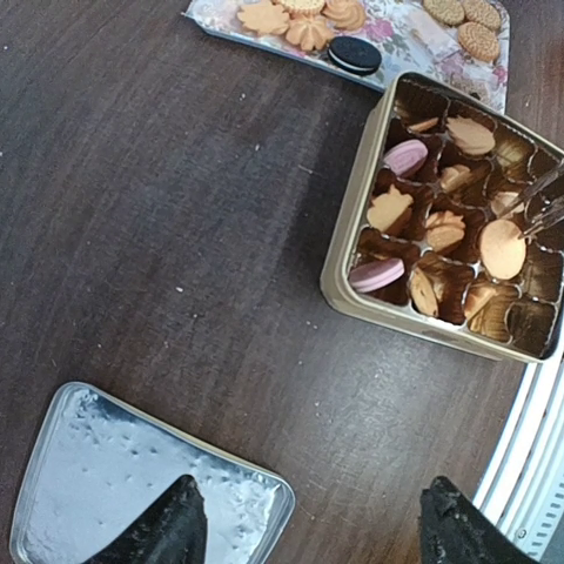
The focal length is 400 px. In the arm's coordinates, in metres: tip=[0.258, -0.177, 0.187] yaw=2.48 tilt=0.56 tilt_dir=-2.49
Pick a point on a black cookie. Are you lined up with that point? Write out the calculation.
Black cookie: pixel (351, 53)
Where the gripper would land: (271, 398)
Gap right in the image ≈ 0.055 m
Gap up in the image ≈ 0.271 m
Image right, in the arm's axes = (cos(yaw), sin(yaw)) = (cos(2.48), sin(2.48)) = (-0.789, 0.614)
Image up, in the arm's axes = (-sin(yaw), cos(yaw)) = (-0.614, -0.789)
Move = gap right × image right + gap up × image up = 0.055 × (-0.789, 0.614) + 0.271 × (-0.614, -0.789) = (-0.210, -0.180) m
Target = tip + move = (0.258, -0.177) + (-0.210, -0.180) = (0.048, -0.357) m
Length of the move = √((-0.210)² + (-0.180)²) = 0.277 m
Lined up (within 0.02 m)? 0.277 ≥ 0.02, so no
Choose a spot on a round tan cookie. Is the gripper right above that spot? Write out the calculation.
Round tan cookie: pixel (477, 38)
Where the gripper would land: (271, 398)
Gap right in the image ≈ 0.197 m
Gap up in the image ≈ 0.342 m
Image right, in the arm's axes = (cos(yaw), sin(yaw)) = (cos(2.48), sin(2.48)) = (-0.789, 0.614)
Image up, in the arm's axes = (-sin(yaw), cos(yaw)) = (-0.614, -0.789)
Move = gap right × image right + gap up × image up = 0.197 × (-0.789, 0.614) + 0.342 × (-0.614, -0.789) = (-0.365, -0.149) m
Target = tip + move = (0.258, -0.177) + (-0.365, -0.149) = (-0.107, -0.326) m
Length of the move = √((-0.365)² + (-0.149)²) = 0.394 m
Lined up (within 0.02 m)? 0.394 ≥ 0.02, so no
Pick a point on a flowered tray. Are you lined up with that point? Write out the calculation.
Flowered tray: pixel (411, 41)
Where the gripper would land: (271, 398)
Gap right in the image ≈ 0.122 m
Gap up in the image ≈ 0.320 m
Image right, in the arm's axes = (cos(yaw), sin(yaw)) = (cos(2.48), sin(2.48)) = (-0.789, 0.614)
Image up, in the arm's axes = (-sin(yaw), cos(yaw)) = (-0.614, -0.789)
Move = gap right × image right + gap up × image up = 0.122 × (-0.789, 0.614) + 0.320 × (-0.614, -0.789) = (-0.293, -0.178) m
Target = tip + move = (0.258, -0.177) + (-0.293, -0.178) = (-0.035, -0.355) m
Length of the move = √((-0.293)² + (-0.178)²) = 0.343 m
Lined up (within 0.02 m)? 0.343 ≥ 0.02, so no
